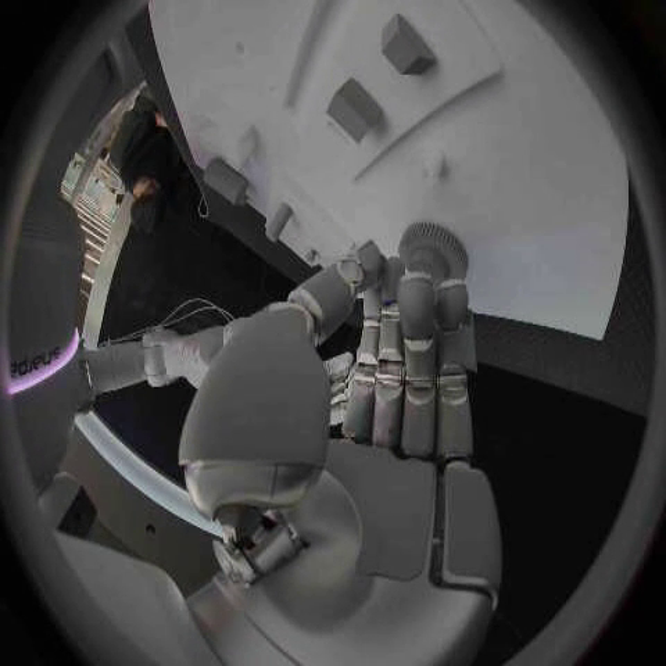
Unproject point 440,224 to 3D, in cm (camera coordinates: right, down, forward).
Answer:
(7.0, -5.8, 10.7)

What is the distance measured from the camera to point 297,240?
0.249m

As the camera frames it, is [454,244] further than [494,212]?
Yes

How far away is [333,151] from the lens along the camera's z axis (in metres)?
0.105

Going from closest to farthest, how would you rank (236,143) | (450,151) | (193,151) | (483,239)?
(450,151), (483,239), (236,143), (193,151)

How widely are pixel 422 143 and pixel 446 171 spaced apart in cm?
1.7

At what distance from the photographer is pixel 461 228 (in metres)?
0.098

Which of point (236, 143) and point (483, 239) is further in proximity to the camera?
point (236, 143)

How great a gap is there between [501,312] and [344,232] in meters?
0.159

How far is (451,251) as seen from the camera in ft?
0.349

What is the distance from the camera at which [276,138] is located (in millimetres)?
116

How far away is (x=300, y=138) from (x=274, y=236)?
3.61 inches

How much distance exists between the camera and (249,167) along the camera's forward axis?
0.548ft

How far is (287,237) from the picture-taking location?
0.259 metres

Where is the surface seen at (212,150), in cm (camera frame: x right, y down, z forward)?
(-14.3, -17.0, 15.2)

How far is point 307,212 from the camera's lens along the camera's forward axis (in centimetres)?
18.1

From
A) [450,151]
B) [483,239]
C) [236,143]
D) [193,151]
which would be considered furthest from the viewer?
[193,151]

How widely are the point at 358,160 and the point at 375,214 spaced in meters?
0.044

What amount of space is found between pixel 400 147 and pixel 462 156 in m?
0.034

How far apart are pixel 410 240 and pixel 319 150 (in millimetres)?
83

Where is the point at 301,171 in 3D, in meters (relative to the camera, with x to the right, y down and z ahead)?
(-0.029, -0.111, 0.137)

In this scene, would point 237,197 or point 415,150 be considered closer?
point 415,150

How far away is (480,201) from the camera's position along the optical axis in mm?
76
